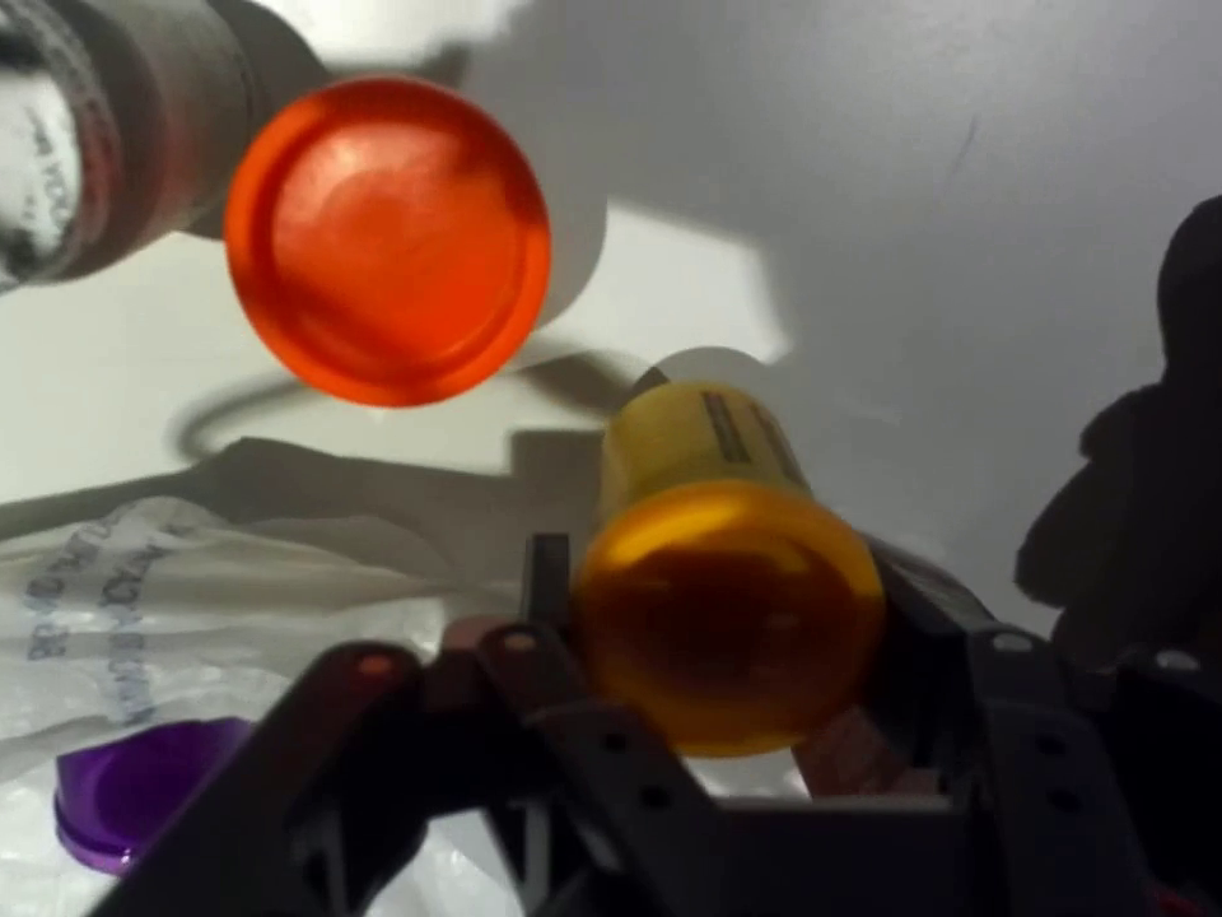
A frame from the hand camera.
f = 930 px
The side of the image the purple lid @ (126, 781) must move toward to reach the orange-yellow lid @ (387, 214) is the right.
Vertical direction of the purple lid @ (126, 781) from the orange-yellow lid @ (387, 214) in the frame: down
